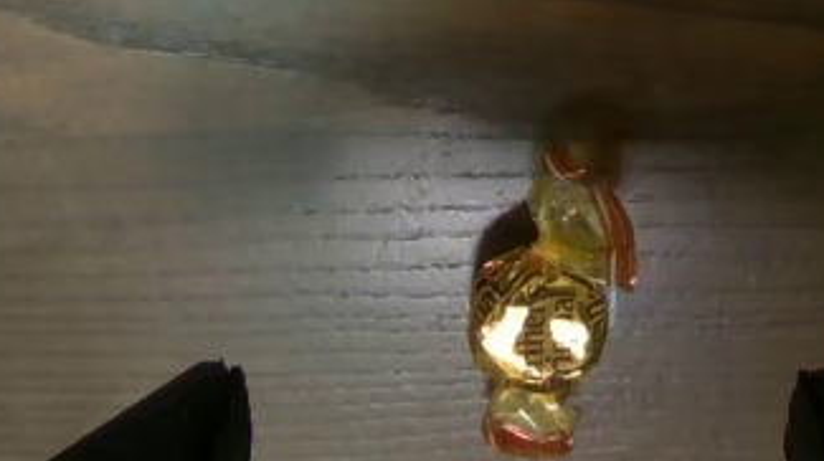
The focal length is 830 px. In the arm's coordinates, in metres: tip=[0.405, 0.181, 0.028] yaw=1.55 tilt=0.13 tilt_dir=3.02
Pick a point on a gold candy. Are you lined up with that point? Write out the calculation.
Gold candy: pixel (541, 290)
Where the gripper would land: (530, 244)
Error right in the picture ≈ 0.002 m
Error up in the picture ≈ -0.006 m
Picture right, in the arm's axes = (cos(yaw), sin(yaw)) = (cos(1.55), sin(1.55)) = (0.021, 1.000)
Picture up, in the arm's axes = (-sin(yaw), cos(yaw)) = (-1.000, 0.021)
Move = error right × picture right + error up × picture up = 0.002 × (0.021, 1.000) + (-0.006) × (-1.000, 0.021) = (0.006, 0.002) m
Goal = tip + move = (0.405, 0.181) + (0.006, 0.002) = (0.411, 0.183) m
Distance to move = √(0.006² + 0.002²) = 0.006 m
Lined up (within 0.02 m)? 0.006 < 0.02, so yes
